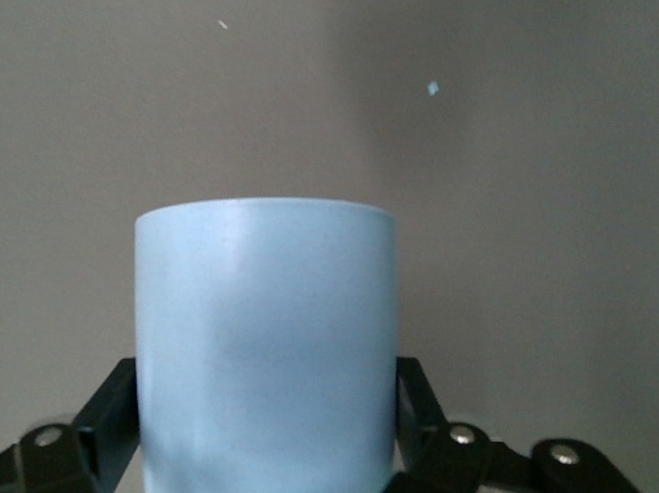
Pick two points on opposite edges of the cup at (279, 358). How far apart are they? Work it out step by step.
Real span ≈ 6.4 cm
Edge pixels: (137, 358), (395, 358)
Span in pixels = 395 - 137 = 258 px
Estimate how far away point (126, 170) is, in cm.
36.6
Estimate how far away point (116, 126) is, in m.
0.362
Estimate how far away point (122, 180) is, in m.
0.367
